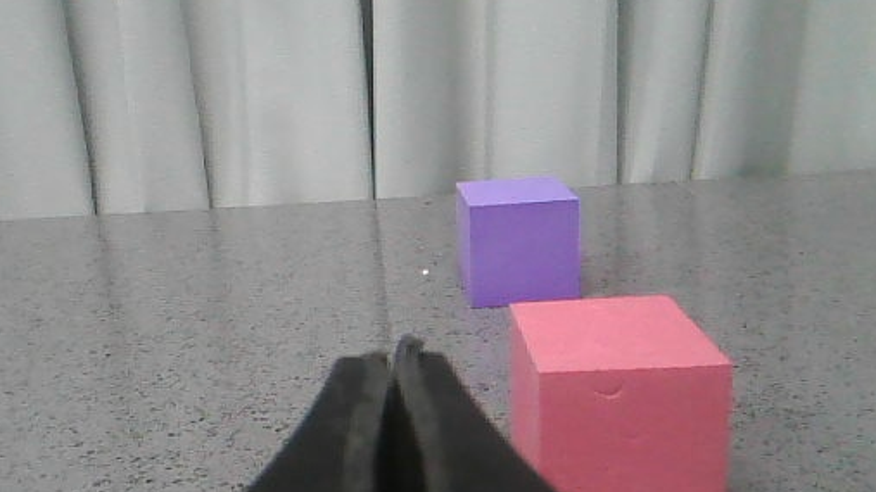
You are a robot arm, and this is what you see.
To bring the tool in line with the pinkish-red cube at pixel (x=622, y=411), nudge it right.
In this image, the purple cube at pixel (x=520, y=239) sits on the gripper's right.
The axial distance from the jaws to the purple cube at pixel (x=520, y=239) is 33.5 cm.
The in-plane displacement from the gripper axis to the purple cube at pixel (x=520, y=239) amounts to 7.8 cm to the right and 10.3 cm down.
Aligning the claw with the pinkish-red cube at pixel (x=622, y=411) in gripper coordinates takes 7.6 cm to the right and 7.9 cm down.
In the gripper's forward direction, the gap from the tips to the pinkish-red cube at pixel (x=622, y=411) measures 13.0 cm.
